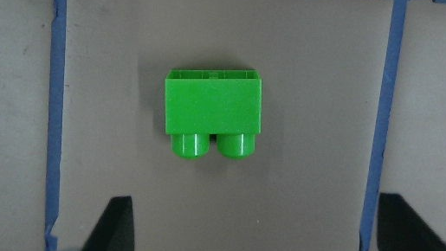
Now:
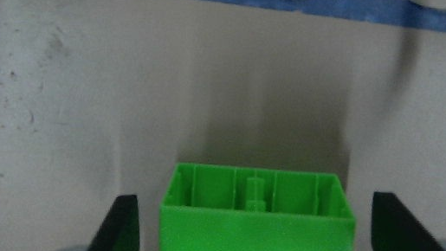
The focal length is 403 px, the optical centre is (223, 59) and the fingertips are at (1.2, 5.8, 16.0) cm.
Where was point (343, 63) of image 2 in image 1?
[253, 10]
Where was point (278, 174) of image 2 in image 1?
[225, 71]
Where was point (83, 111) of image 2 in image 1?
[116, 45]
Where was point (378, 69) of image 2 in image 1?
[271, 12]
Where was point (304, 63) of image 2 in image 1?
[233, 11]
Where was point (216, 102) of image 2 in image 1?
[188, 36]
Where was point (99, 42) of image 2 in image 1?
[125, 5]
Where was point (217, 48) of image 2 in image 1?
[188, 5]
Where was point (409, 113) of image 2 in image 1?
[285, 34]
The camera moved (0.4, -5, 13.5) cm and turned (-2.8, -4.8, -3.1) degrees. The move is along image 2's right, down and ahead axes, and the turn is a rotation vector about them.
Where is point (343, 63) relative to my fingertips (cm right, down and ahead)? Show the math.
Same point in image 1: (253, 10)
Lens distortion: small
Without the rotation = (253, 10) rotated by (2.8, 4.8, 3.1) degrees = (291, -8)
Disparity in y = -8 - 63 = -71 px
Pixels from centre = -8 - 59 = -67 px
Depth = (focal length * move down - pixels from centre * move ahead) / disparity = (403 * (-5) - (-67) * 13.5) / (-71) = (-2015 - (-904.5)) / (-71) = -1110.5 / (-71) = 15.6 cm
Right of the camera = (x - centre x) * depth / focal length = (343 - 223) * 15.6 / 403 = 4.6 cm
Down from the camera = (y - centre y) * depth / focal length = (63 - 59) * 15.6 / 403 = 0.2 cm
Offset = (right, down, depth) - fingertips = (4.6, 0.2, 15.6) - (1.2, 5.8, 16.0) = (3.4, -5.6, -0.4) cm
Would the fingertips close on that exact spot? no
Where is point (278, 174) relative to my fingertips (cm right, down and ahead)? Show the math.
Same point in image 1: (225, 71)
Lens distortion: small
Without the rotation = (225, 71) rotated by (2.8, 4.8, 3.1) degrees = (259, 52)
Disparity in y = 52 - 174 = -122 px
Pixels from centre = 52 - 59 = -7 px
Depth = (focal length * move down - pixels from centre * move ahead) / disparity = (403 * (-5) - (-7) * 13.5) / (-122) = (-2015 - (-94.5)) / (-122) = -1920.5 / (-122) = 15.7 cm
Right of the camera = (x - centre x) * depth / focal length = (278 - 223) * 15.7 / 403 = 2.1 cm
Down from the camera = (y - centre y) * depth / focal length = (174 - 59) * 15.7 / 403 = 4.5 cm
Offset = (right, down, depth) - fingertips = (2.1, 4.5, 15.7) - (1.2, 5.8, 16.0) = (0.9, -1.3, -0.3) cm
Would the fingertips close on that exact spot? maybe
